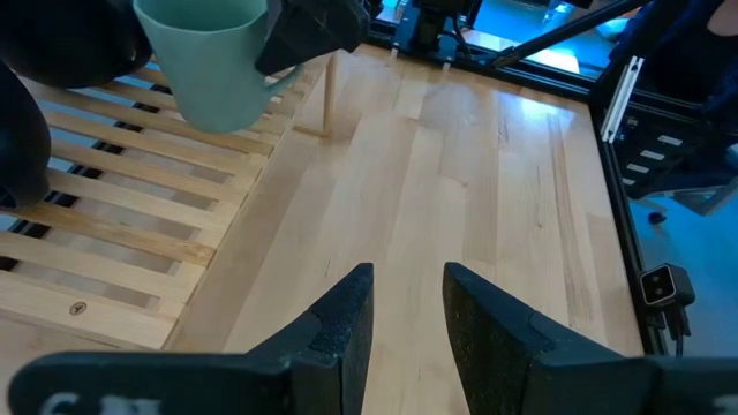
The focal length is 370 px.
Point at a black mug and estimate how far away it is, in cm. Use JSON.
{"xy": [24, 128], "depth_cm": 21.9}
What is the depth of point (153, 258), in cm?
25.8
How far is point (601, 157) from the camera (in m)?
0.68
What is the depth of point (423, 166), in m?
0.59
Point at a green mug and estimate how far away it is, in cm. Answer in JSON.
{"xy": [205, 34], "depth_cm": 23.9}
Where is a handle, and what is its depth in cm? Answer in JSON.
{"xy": [278, 87], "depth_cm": 29.7}
